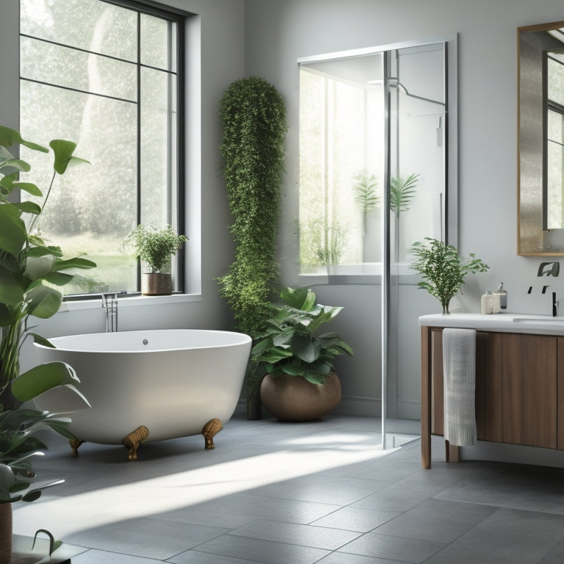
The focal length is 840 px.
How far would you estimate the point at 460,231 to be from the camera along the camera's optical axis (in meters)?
4.91

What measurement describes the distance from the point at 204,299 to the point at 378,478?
2199 mm

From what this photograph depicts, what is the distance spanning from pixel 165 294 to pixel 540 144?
2.50 metres

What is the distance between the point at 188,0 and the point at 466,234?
2492 millimetres

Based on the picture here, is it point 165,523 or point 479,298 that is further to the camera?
point 479,298

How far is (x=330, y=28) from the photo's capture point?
5.66 metres

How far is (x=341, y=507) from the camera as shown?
3.53 m

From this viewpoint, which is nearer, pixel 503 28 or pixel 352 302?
pixel 503 28

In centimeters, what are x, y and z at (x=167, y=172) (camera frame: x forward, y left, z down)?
(585, 79, -76)

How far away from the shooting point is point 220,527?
10.7 ft

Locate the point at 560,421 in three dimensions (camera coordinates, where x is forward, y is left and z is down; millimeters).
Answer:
(3838, -1269, 637)

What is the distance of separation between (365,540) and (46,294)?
146cm

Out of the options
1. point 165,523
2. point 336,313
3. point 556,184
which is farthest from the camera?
point 336,313

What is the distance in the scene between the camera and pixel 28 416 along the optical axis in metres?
2.86

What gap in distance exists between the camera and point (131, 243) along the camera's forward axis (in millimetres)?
5516

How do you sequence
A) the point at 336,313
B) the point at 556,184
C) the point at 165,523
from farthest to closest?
the point at 336,313 → the point at 556,184 → the point at 165,523

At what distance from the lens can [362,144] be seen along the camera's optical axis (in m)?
5.62

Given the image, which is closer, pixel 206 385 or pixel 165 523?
pixel 165 523

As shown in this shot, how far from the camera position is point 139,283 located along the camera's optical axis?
18.4 ft

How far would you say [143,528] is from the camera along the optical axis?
326 centimetres

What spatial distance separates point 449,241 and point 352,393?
1356 millimetres

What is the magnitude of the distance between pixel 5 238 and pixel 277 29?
147 inches

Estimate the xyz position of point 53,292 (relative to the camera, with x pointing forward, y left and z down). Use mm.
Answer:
(2961, 801, 37)
